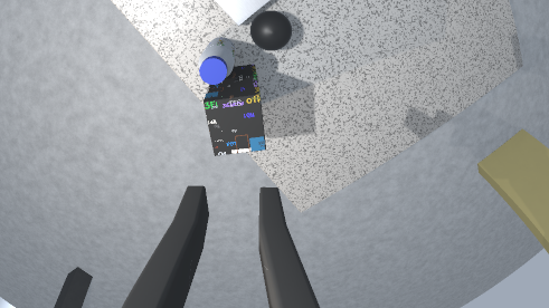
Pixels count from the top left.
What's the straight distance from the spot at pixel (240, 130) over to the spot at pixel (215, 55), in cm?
9.0 cm
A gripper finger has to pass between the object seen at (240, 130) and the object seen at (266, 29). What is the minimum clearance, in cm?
3.0 cm
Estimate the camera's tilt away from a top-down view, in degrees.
32°
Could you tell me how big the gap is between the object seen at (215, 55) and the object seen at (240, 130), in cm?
0.5 cm
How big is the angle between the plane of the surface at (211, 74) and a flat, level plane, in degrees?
0°
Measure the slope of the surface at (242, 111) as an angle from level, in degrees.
0°
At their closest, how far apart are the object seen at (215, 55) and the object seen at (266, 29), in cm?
2.8 cm
